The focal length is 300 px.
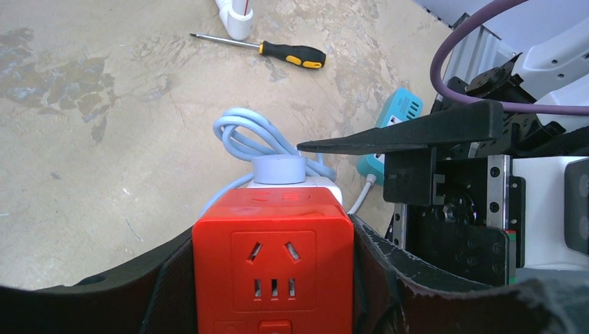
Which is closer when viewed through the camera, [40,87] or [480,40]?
[40,87]

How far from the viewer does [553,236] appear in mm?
149

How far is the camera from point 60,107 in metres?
0.337

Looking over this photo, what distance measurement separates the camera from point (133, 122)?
14.04 inches

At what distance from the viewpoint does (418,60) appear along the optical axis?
552 millimetres

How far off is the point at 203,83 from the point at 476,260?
1.212ft

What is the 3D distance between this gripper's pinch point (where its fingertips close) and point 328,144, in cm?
7.3

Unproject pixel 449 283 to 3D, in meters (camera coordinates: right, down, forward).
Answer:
(0.040, 0.031, 0.079)

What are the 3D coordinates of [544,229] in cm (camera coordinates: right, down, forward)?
(12.7, 3.1, 15.2)

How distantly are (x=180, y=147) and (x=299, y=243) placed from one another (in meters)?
0.300

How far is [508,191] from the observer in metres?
0.165

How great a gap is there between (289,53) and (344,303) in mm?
396

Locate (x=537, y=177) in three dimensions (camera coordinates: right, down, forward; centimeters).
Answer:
(12.8, 0.4, 15.8)

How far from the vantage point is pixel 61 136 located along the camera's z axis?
32.7cm

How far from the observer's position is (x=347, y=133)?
0.445m

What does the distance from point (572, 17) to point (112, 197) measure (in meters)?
0.815

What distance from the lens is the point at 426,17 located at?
0.605m

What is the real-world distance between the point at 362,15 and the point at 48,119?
506 mm

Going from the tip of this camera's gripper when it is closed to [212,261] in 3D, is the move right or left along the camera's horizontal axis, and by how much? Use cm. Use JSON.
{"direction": "left", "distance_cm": 2.3}

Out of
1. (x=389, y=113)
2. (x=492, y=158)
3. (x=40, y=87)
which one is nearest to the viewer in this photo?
(x=492, y=158)

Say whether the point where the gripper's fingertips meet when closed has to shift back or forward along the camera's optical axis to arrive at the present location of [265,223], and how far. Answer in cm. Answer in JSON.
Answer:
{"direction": "back", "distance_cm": 4.3}

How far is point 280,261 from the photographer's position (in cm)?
10.6

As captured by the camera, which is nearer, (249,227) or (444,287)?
(444,287)

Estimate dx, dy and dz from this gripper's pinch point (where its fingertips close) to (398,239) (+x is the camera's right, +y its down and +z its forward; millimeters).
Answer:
(82, 28, 74)

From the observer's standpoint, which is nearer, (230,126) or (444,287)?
(444,287)

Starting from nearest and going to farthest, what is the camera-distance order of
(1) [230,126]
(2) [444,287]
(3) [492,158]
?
(2) [444,287] → (3) [492,158] → (1) [230,126]

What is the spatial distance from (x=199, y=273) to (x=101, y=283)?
0.128 ft
